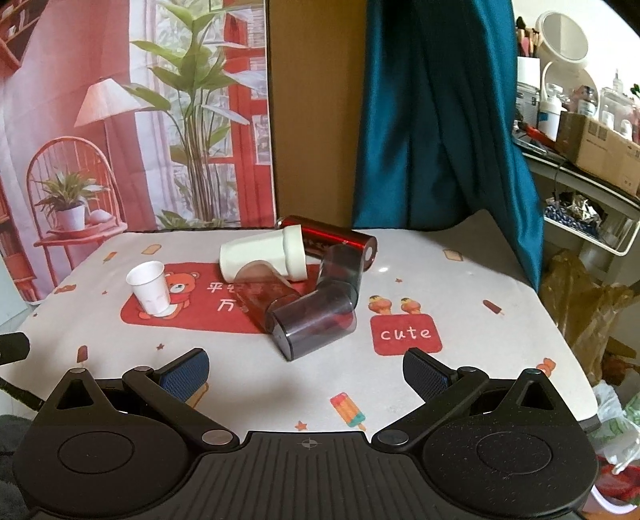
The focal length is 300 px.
> Tell me how far into the scene the blue curtain at (x=440, y=119) sits, measured from the camera.
43.9 centimeters
> From this vantage point, how far off is the brown translucent cup at (x=263, y=296)?
36.9 centimeters
> Estimate the distance from the camera to the cream cup at (x=263, y=256).
44.1 centimeters
> Find the depth of point (x=130, y=302).
44.4 centimeters
> How far away does the red metallic cup at (x=340, y=239) sit from the point where this was shot?
49.4 centimeters
> Give me the range from the camera to point (x=99, y=376).
31.1 centimeters
